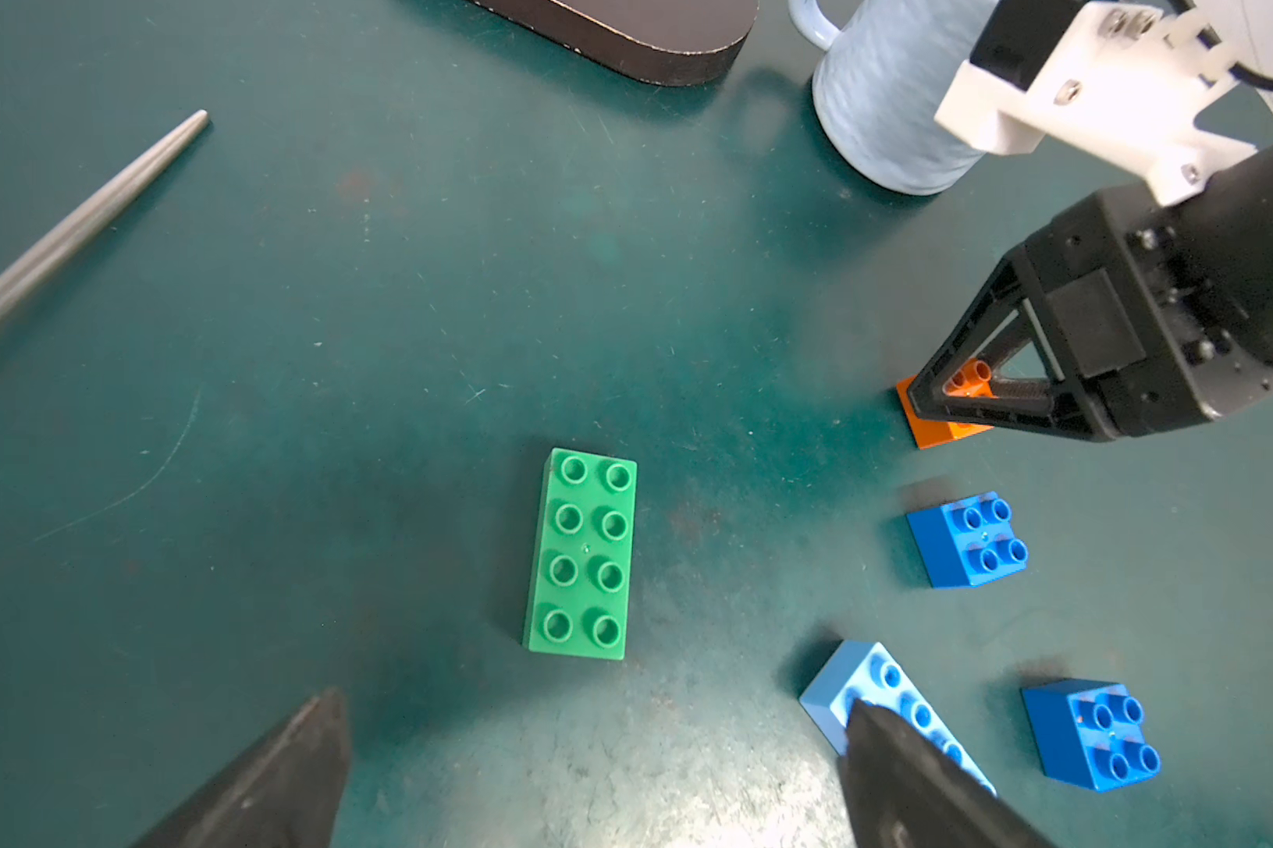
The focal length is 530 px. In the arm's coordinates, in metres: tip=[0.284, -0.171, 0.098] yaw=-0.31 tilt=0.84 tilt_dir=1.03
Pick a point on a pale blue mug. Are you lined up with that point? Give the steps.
Pale blue mug: pixel (885, 91)
Going straight down, the gripper lands at: (533, 692)
Error right in the image: about 0.158 m
Error up in the image: about 0.250 m
Image right, in the arm's axes = (cos(yaw), sin(yaw)) = (cos(-0.31), sin(-0.31)) = (0.952, -0.305)
Image up, in the arm's axes = (-sin(yaw), cos(yaw)) = (0.305, 0.952)
Move = error right * image right + error up * image up = 0.158 * (0.952, -0.305) + 0.250 * (0.305, 0.952) = (0.227, 0.190) m
Target = tip + move = (0.284, -0.171) + (0.227, 0.190) = (0.511, 0.019) m
Length of the move = sqrt(0.227^2 + 0.190^2) = 0.296 m
Lined up (within 0.02 m)? 0.296 >= 0.02, so no
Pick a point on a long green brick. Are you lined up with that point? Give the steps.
Long green brick: pixel (584, 553)
Going straight down, the gripper lands at: (533, 692)
Error right in the image: about 0.014 m
Error up in the image: about 0.042 m
Image right, in the arm's axes = (cos(yaw), sin(yaw)) = (cos(-0.31), sin(-0.31)) = (0.952, -0.305)
Image up, in the arm's axes = (-sin(yaw), cos(yaw)) = (0.305, 0.952)
Move = error right * image right + error up * image up = 0.014 * (0.952, -0.305) + 0.042 * (0.305, 0.952) = (0.026, 0.036) m
Target = tip + move = (0.284, -0.171) + (0.026, 0.036) = (0.310, -0.135) m
Length of the move = sqrt(0.026^2 + 0.036^2) = 0.044 m
Lined up (within 0.02 m)? 0.044 >= 0.02, so no
